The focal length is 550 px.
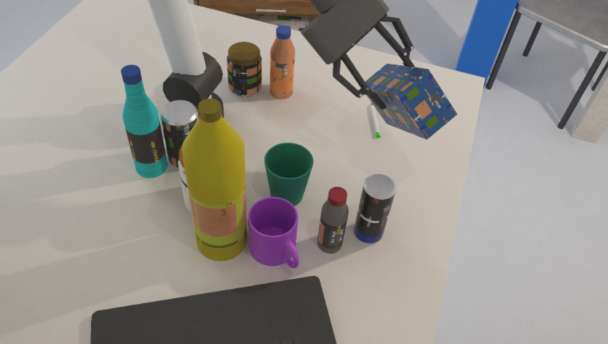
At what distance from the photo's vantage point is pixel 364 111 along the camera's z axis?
1.199m

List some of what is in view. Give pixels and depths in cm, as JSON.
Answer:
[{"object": "bottle", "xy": [143, 126], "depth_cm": 94.3}, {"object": "can", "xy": [374, 208], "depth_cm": 89.4}, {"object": "jar", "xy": [244, 69], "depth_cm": 114.5}]

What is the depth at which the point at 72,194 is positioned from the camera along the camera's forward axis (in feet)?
3.303

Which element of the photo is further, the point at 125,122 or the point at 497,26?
the point at 497,26

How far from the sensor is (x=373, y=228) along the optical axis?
937 mm

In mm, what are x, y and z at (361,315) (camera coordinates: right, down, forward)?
(91, 229, 884)

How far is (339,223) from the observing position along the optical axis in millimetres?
891

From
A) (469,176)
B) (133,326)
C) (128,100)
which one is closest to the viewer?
(133,326)

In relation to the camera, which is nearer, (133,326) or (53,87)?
(133,326)

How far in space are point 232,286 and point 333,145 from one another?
0.372 metres

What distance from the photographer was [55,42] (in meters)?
1.291

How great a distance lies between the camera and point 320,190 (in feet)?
3.438

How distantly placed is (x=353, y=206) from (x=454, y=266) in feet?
3.725

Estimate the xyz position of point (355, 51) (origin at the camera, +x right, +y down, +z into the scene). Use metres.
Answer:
(0.123, -0.289, 1.336)

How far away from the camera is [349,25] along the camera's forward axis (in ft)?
2.795

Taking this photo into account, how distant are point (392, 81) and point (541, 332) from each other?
1369 mm

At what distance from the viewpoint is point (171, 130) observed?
98.2cm

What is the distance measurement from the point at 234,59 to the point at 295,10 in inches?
53.75
